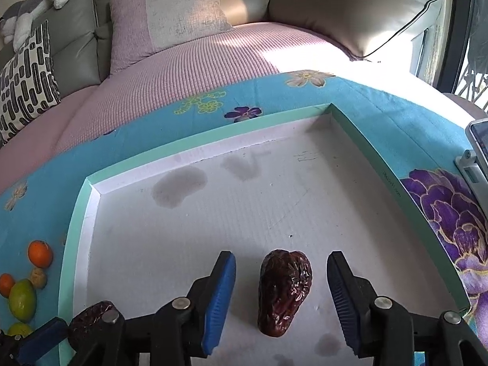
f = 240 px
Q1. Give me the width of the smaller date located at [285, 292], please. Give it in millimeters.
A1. About 29 millimeters across.

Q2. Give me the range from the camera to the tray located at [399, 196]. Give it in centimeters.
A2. Roughly 17.2 centimeters.

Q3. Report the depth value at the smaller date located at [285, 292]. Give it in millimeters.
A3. Roughly 132 millimeters.

